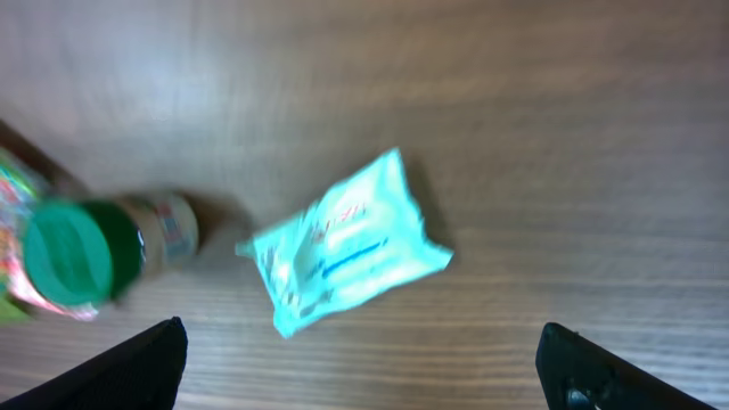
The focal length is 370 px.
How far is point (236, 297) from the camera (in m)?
0.29
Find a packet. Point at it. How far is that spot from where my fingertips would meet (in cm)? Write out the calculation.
Where the fingertips would meet: at (360, 339), depth ≈ 9.5 cm
Packet: at (350, 248), depth ≈ 23.8 cm
Ahead = object depth - fingertip depth = 23.8 - 9.5 = 14.3 cm
Right of the fingertips ≈ -0.7 cm
Down from the fingertips ≈ -0.6 cm
Distance = sqrt(ahead^2 + right^2 + down^2) = sqrt(14.3^2 + (-0.7)^2 + (-0.6)^2) = 14.3 cm
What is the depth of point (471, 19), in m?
0.23
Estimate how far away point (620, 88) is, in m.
0.22
